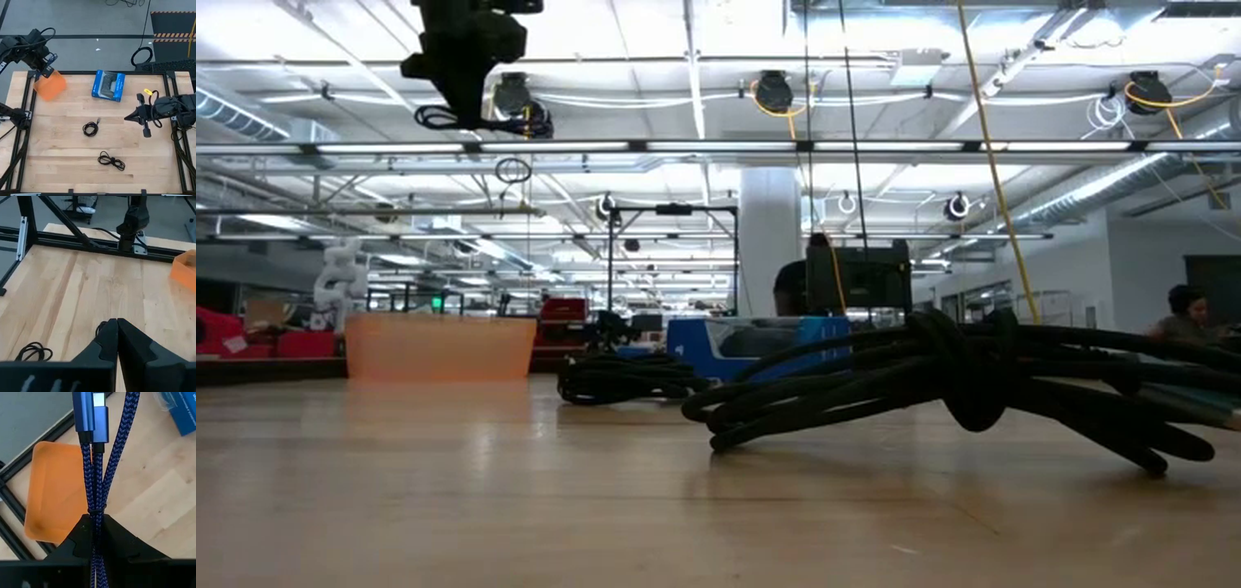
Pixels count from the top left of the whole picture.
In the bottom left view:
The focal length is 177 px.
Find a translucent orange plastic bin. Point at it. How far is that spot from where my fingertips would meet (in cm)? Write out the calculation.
Where the fingertips would meet: at (99, 522), depth ≈ 11.0 cm
Translucent orange plastic bin: at (55, 493), depth ≈ 39.1 cm
Forward = object depth − fingertip depth = 39.1 − 11.0 = 28.1 cm
Right of the fingertips ≈ -7.1 cm
Down from the fingertips ≈ -1.6 cm
Distance = √(forward² + right² + down²) = √(28.1² + (-7.1)² + (-1.6)²) = 29.0 cm
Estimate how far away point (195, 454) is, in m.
0.369
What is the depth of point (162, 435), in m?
0.371
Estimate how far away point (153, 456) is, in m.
0.374
